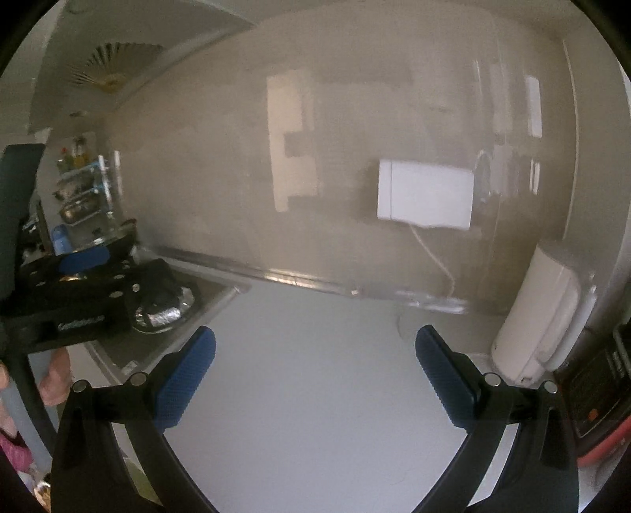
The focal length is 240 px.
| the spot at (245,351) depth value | 44 cm. |
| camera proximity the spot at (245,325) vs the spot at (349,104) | The spot at (349,104). |
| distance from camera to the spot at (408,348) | 43 cm. |
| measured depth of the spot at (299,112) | 46 cm. |
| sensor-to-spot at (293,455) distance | 25 cm. |
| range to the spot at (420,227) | 47 cm. |
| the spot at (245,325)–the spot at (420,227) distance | 43 cm. |
